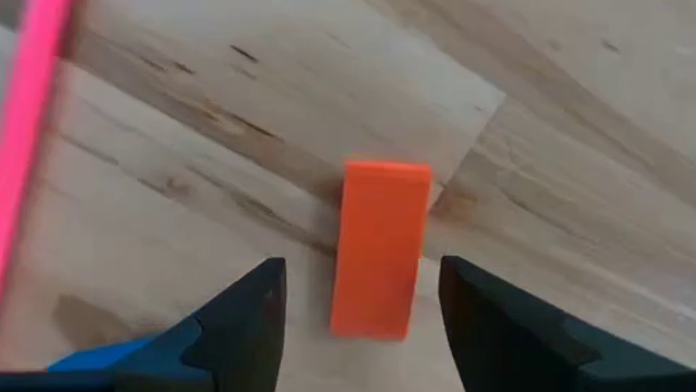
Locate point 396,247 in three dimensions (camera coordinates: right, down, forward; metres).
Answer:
(0.012, 0.013, 0.110)

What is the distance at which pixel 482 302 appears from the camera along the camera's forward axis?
84mm

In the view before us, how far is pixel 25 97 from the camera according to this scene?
0.331 feet

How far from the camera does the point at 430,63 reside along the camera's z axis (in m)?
0.104

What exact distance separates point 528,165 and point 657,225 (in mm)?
38

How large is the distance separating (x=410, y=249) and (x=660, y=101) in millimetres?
67

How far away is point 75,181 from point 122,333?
44 mm

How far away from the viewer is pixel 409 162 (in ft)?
0.362

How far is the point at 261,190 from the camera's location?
112 mm

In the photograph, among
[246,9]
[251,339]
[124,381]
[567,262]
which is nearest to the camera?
[124,381]

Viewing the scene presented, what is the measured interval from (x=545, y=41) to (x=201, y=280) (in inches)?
4.00

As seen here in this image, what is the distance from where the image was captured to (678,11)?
10.3 cm

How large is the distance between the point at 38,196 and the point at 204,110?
0.049 metres

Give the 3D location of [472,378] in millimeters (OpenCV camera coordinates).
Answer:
(24, 36, 90)

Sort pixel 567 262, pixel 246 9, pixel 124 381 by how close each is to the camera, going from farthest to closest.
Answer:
pixel 567 262, pixel 246 9, pixel 124 381

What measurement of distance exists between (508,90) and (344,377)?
8.7cm

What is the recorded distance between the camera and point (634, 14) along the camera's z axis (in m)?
0.103

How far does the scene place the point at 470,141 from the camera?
0.360 ft

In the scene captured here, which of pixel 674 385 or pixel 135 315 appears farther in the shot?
pixel 135 315

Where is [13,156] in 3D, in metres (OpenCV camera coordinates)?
(-0.081, -0.009, 0.105)

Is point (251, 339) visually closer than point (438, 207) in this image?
Yes

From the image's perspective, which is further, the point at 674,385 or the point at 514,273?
the point at 514,273

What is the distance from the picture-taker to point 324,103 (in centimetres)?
10.6
